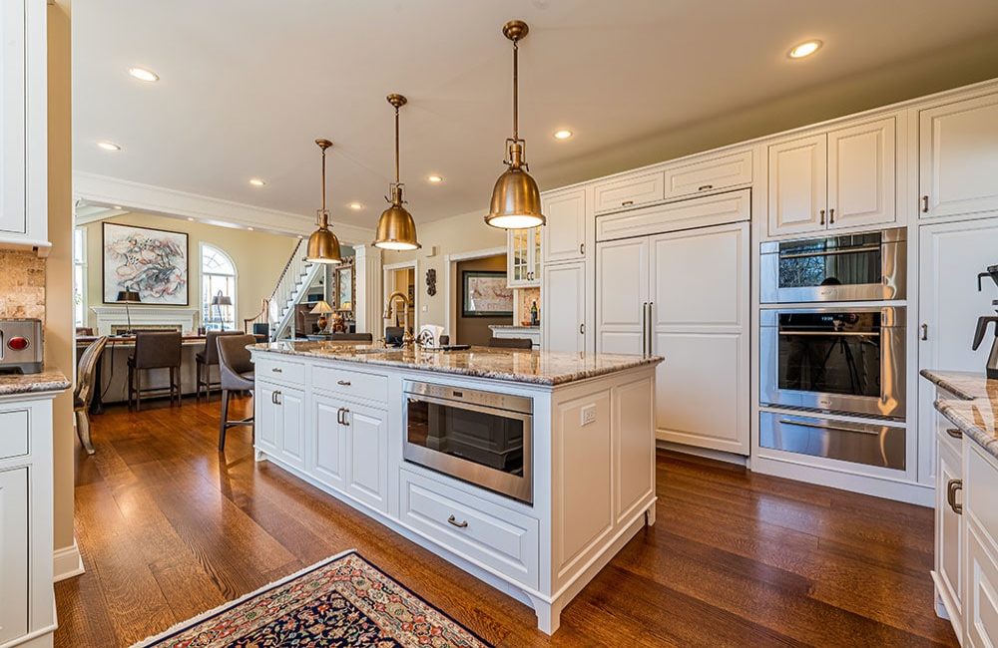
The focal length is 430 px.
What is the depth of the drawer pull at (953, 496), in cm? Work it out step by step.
Endpoints: (955, 479), (954, 513)
Actual size ≈ 10.5 cm
Size in the image = sqrt((955 - 954)^2 + (513 - 479)^2) = 34 px
Distance = focal length * actual size / size in the image = 430 * 10.5 / 34 = 132.8 cm
